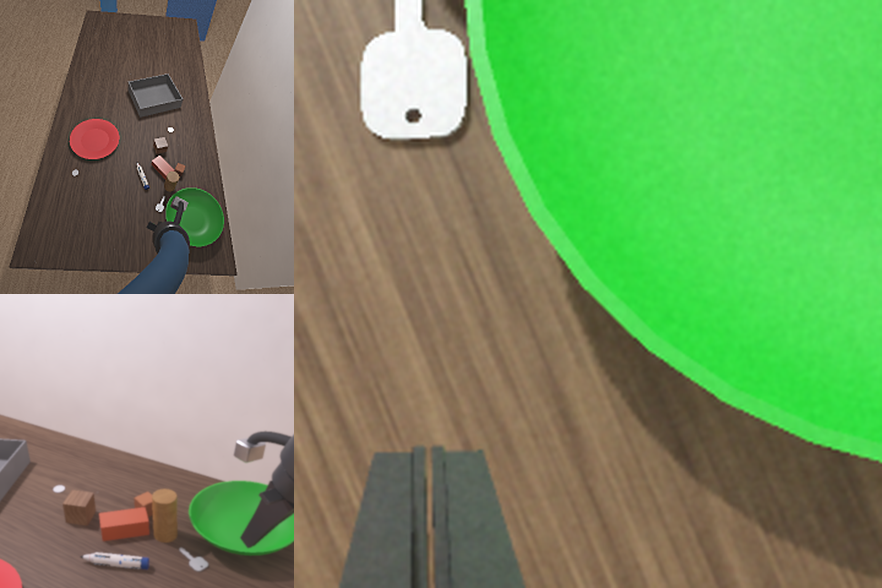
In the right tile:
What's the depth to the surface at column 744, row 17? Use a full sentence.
The estimated depth of the surface at column 744, row 17 from the camera is 192 millimeters.

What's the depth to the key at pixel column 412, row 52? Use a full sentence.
The estimated depth of the key at pixel column 412, row 52 from the camera is 194 millimeters.

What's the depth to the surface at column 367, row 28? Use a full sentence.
The estimated depth of the surface at column 367, row 28 from the camera is 197 millimeters.

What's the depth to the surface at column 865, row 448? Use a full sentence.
The estimated depth of the surface at column 865, row 448 from the camera is 158 millimeters.

